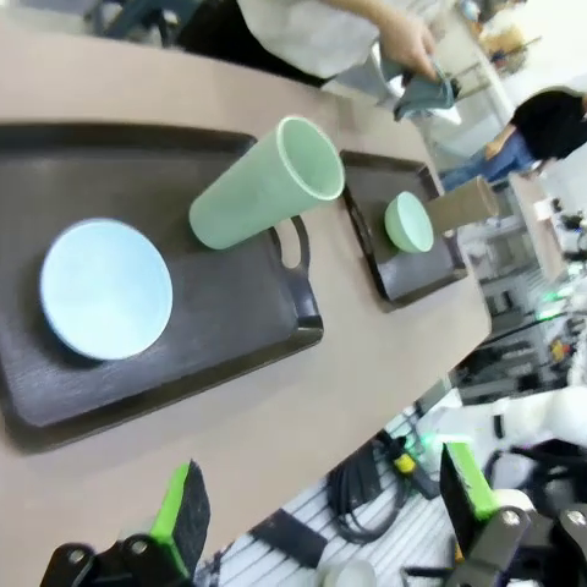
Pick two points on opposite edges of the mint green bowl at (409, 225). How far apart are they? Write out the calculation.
Actual size: about 10.9 cm
Opposite edges: (395, 198), (421, 251)
Apparent size = sqrt((421 - 395)^2 + (251 - 198)^2) = 59 px
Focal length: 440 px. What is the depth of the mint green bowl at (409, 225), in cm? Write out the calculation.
Distance = focal length * actual size / apparent size = 440 * 10.9 / 59 = 81.3 cm
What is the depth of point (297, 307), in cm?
62.0
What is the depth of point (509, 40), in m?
3.118
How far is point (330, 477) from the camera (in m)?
0.803
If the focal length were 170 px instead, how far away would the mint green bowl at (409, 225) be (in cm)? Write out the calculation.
Distance = focal length * actual size / apparent size = 170 * 10.9 / 59 = 31.4 cm
